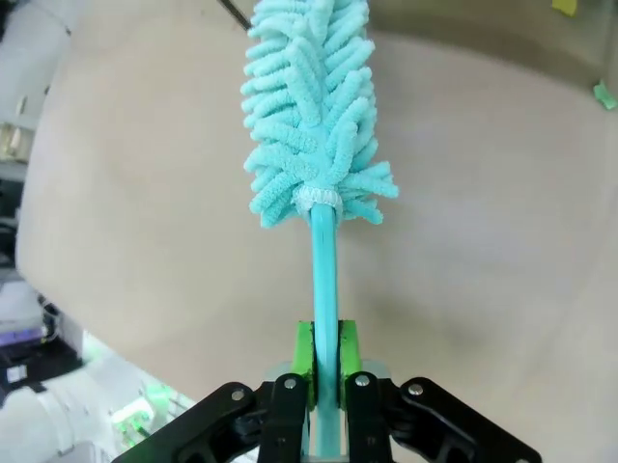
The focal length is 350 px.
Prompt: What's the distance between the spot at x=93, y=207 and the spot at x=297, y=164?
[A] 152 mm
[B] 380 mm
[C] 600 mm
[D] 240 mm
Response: B

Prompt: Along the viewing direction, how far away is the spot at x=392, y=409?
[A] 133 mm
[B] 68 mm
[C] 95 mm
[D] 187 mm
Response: C

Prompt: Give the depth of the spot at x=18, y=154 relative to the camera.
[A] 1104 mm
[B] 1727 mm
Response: B

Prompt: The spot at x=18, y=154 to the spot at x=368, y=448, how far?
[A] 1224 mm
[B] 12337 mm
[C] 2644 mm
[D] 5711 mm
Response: C

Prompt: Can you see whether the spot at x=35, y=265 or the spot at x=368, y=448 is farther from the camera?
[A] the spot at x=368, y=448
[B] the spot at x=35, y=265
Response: B

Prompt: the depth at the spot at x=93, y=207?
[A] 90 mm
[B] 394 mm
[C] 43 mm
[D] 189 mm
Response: B

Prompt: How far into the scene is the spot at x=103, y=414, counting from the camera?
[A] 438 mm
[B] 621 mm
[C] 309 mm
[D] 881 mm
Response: A

